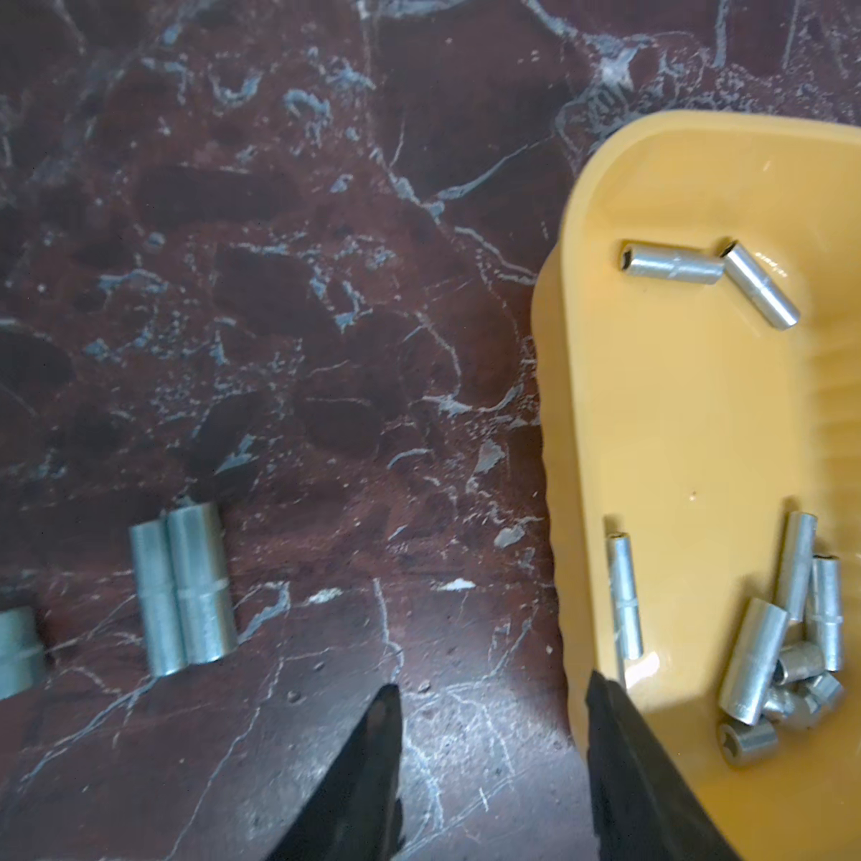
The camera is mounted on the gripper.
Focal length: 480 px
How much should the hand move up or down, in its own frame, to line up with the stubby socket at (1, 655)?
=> down: 0.031 meters
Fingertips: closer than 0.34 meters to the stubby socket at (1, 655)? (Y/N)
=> Y
